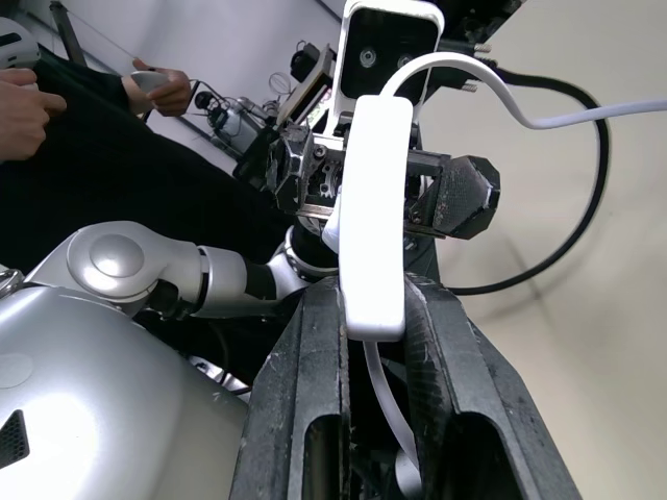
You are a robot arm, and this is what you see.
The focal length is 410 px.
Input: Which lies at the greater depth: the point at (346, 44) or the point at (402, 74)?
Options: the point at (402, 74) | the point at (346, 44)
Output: the point at (346, 44)
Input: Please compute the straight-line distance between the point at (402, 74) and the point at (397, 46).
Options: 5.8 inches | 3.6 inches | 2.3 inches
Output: 2.3 inches
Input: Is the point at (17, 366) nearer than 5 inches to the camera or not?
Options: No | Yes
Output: No
